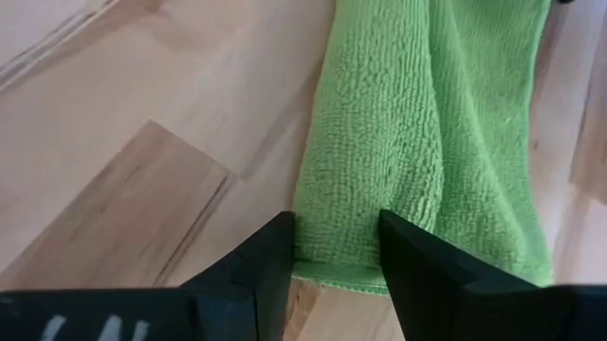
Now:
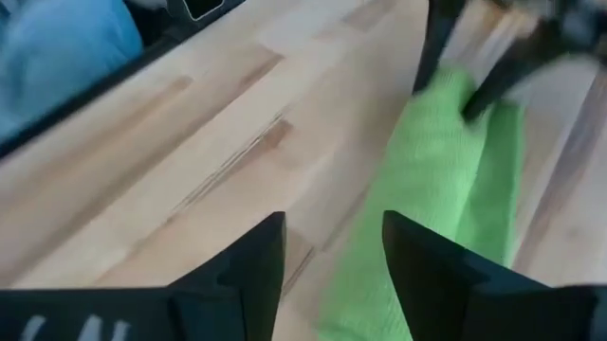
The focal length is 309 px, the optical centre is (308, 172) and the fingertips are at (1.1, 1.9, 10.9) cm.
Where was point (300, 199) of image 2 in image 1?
[199, 97]
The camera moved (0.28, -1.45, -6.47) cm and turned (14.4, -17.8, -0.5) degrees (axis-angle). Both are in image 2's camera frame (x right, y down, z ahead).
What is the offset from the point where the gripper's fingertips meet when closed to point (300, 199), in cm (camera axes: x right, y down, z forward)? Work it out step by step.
Match in image 1: (199, 97)
Lens distortion: small
With the camera's turn undone = (199, 97) rotated by (-14.4, 17.8, 0.5) degrees = (301, 178)
Disparity in y = 178 − 199 = -21 px
Pixels from centre = 178 − 172 = 6 px
Depth = (focal length × move down − pixels from centre × move ahead) ÷ disparity = (309 × (-1.45) − 6 × (-6.47)) ÷ (-21) = (-448.05 − (-38.82)) ÷ (-21) = -409.23 ÷ (-21) = 19.5 cm
Right of the camera = (x − centre x) × depth ÷ focal length = (300 − 308) × 19.5 ÷ 309 = -0.5 cm
Down from the camera = (y − centre y) × depth ÷ focal length = (199 − 172) × 19.5 ÷ 309 = 1.7 cm
From the fingertips = (right, down, depth) − fingertips = (-0.5, 1.7, 19.5) − (1.1, 1.9, 10.9) = (-1.6, -0.2, 8.6) cm
Between the fingers? no
